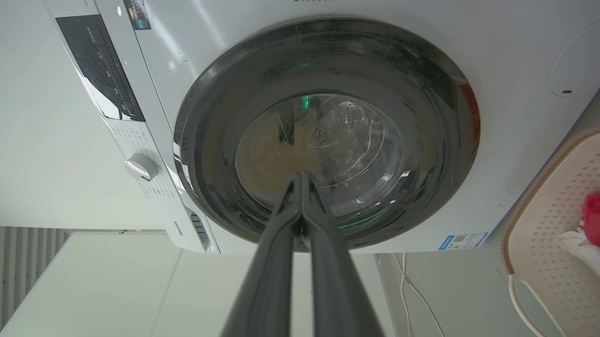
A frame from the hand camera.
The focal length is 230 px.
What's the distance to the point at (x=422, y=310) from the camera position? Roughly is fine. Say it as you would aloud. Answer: ninety-six centimetres
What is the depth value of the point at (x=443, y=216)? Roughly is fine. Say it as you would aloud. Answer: fifty-three centimetres
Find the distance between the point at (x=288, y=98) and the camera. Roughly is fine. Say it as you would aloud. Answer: thirty-two centimetres
